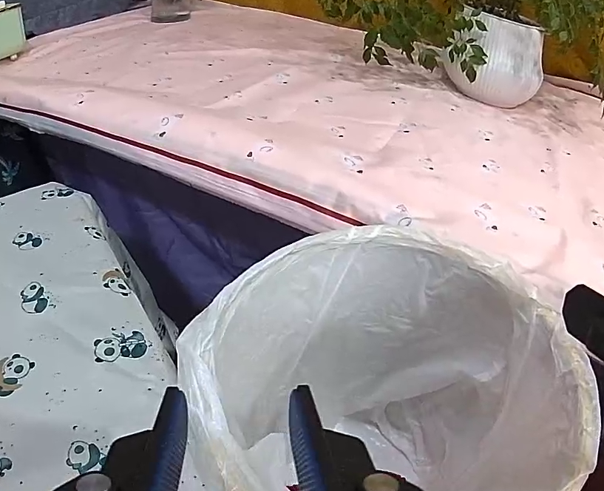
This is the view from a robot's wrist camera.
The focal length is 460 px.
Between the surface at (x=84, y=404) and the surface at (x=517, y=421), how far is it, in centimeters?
29.4
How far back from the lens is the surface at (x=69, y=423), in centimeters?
21.9
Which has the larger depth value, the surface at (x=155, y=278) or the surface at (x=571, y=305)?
surface at (x=155, y=278)
